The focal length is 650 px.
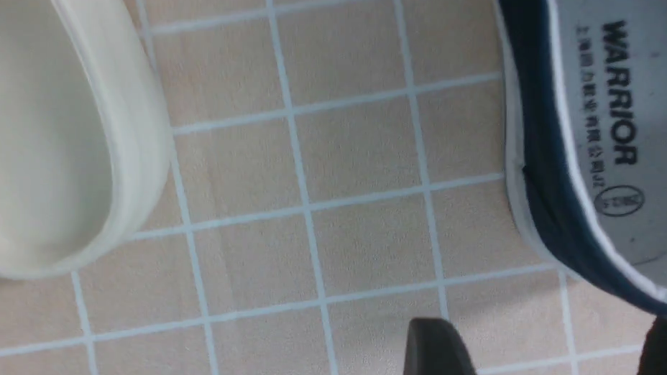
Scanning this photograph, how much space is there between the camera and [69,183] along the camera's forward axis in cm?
22.9

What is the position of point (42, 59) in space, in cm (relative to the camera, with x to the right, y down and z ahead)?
(-10.1, -4.4, 22.3)

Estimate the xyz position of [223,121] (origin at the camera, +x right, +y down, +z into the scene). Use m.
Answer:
(-0.042, -0.026, 0.250)

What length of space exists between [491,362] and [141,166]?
15.7 cm

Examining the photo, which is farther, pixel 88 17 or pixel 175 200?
pixel 175 200

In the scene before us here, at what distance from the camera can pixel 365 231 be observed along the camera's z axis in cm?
25.6

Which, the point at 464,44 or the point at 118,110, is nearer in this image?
the point at 118,110

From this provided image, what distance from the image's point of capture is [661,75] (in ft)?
0.75

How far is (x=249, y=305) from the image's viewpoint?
257 mm

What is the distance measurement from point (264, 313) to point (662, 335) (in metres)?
0.17

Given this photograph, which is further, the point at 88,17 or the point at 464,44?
the point at 464,44

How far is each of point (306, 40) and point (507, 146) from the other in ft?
0.28

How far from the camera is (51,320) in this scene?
254mm

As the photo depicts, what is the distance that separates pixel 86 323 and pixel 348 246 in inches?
4.31

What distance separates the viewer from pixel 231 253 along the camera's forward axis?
10.02 inches

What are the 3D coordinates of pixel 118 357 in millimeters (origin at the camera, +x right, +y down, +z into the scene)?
(-87, 69, 257)

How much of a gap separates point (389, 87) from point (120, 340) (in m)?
0.15

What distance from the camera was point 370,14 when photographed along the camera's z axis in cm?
24.9

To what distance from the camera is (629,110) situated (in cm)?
23.2

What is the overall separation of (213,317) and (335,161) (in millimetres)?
79

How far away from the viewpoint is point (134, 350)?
0.26 meters
